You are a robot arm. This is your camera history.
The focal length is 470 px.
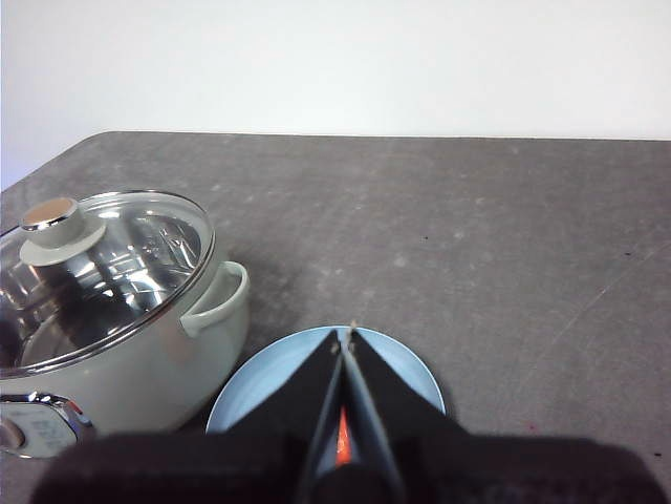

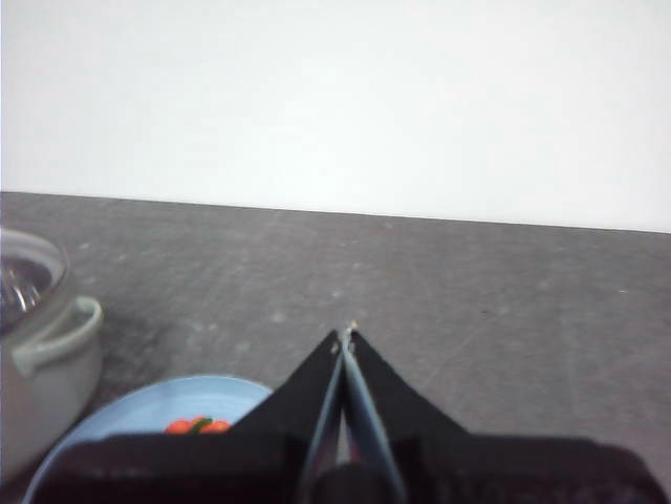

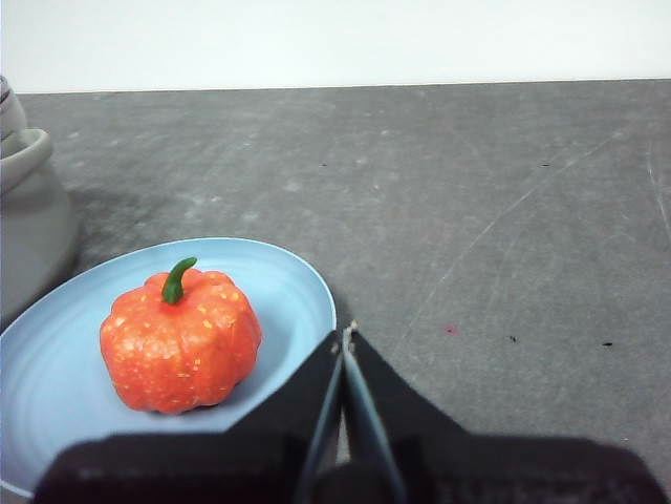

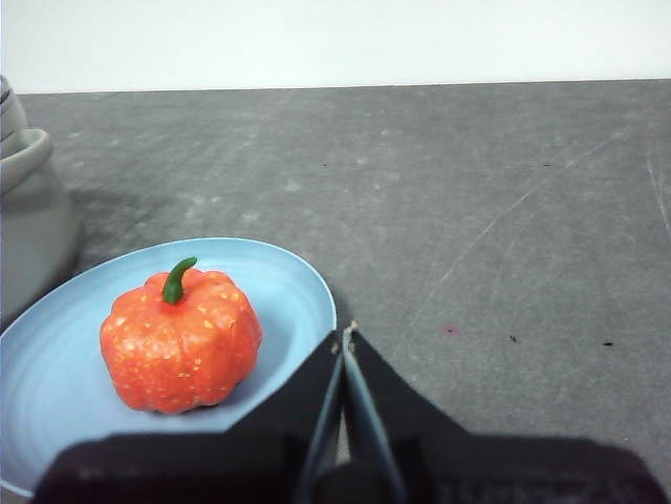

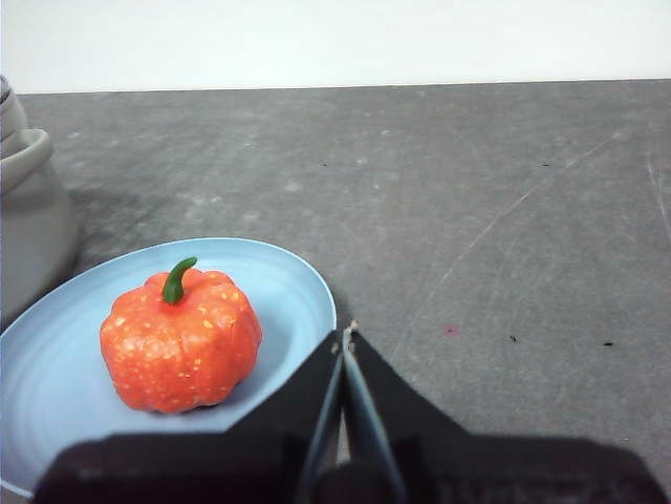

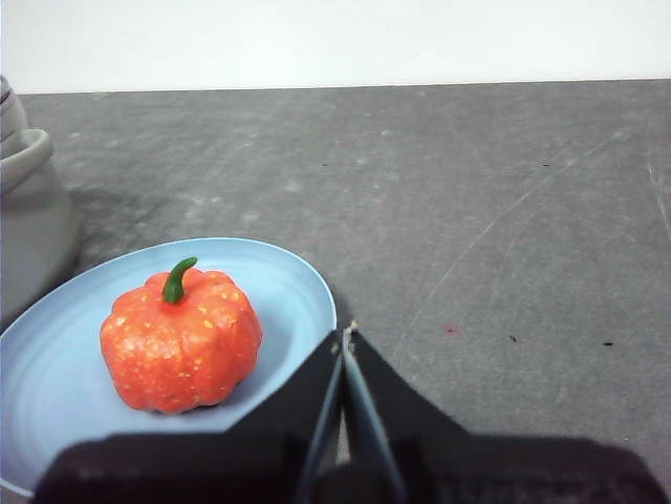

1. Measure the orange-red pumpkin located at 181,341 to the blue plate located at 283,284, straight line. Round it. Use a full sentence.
Taking depth into account, the orange-red pumpkin located at 181,341 and the blue plate located at 283,284 are 11 cm apart.
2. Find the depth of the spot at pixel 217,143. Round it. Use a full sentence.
In this image, the depth of the spot at pixel 217,143 is roughly 57 cm.
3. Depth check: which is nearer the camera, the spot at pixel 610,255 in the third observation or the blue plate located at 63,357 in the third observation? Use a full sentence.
Between the blue plate located at 63,357 in the third observation and the spot at pixel 610,255 in the third observation, the nearer to the camera turns out to be the blue plate located at 63,357 in the third observation.
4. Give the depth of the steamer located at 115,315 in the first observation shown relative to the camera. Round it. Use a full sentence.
The distance between the lens and the steamer located at 115,315 in the first observation shown is 51 cm.
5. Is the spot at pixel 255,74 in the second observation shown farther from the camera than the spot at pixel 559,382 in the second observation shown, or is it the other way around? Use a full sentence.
Given the spot at pixel 255,74 in the second observation shown and the spot at pixel 559,382 in the second observation shown, the farther one from the lens is the spot at pixel 255,74 in the second observation shown.
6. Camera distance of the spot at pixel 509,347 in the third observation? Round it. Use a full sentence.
The spot at pixel 509,347 in the third observation appears at a camera distance of 28 cm.
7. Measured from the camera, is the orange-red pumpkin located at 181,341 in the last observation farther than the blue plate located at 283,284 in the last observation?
No.
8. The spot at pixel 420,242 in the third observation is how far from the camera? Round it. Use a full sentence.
The spot at pixel 420,242 in the third observation sits 37 cm from the camera.
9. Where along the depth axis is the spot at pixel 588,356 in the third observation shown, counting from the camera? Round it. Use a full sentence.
The depth of the spot at pixel 588,356 in the third observation shown is 27 cm.
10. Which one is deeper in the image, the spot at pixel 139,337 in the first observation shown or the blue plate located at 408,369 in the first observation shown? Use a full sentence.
Comparing how far the blue plate located at 408,369 in the first observation shown and the spot at pixel 139,337 in the first observation shown are from the camera, the farther is the blue plate located at 408,369 in the first observation shown.
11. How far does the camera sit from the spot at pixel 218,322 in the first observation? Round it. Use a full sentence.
The range from the camera to the spot at pixel 218,322 in the first observation is 39 cm.
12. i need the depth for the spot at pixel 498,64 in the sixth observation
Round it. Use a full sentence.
From where the picture was taken, the spot at pixel 498,64 in the sixth observation is about 68 cm away.
